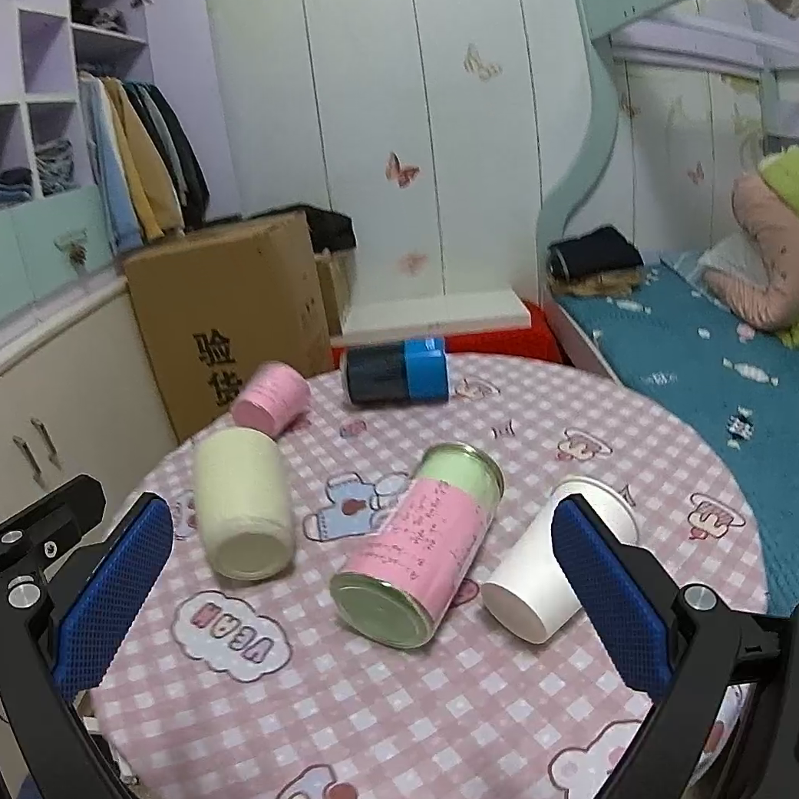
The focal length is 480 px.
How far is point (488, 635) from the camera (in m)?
0.247
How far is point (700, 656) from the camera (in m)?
0.050
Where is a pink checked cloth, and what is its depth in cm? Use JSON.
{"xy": [360, 734], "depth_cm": 19.9}
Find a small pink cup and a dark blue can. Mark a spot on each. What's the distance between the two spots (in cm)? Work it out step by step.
Small pink cup: at (272, 394), depth ≈ 47.8 cm
Dark blue can: at (395, 371), depth ≈ 48.6 cm
Difference across the image ≈ 12.8 cm
Depth difference = 48.6 - 47.8 = 0.8 cm
Straight-line distance = √(difference across the image² + depth difference²) = √(12.8² + 0.8²) = 12.8 cm
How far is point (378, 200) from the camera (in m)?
1.668
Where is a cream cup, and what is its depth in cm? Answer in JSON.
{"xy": [241, 510], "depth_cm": 29.8}
